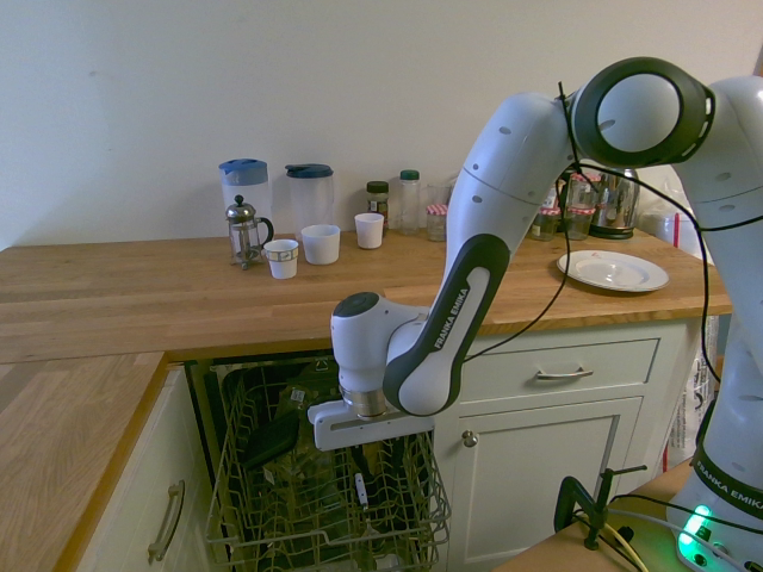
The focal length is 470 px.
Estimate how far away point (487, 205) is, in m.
0.56
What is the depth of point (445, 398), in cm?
59.7
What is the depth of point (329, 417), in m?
0.74
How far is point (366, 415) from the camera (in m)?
0.71
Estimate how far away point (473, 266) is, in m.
0.55
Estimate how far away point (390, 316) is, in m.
0.67
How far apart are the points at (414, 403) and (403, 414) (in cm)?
16.9
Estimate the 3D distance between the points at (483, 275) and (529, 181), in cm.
12.1
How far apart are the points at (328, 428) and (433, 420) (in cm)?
16.8
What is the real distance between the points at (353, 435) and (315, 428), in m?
0.06
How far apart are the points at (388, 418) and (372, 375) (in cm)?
10.8
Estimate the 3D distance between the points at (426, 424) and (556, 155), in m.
0.45
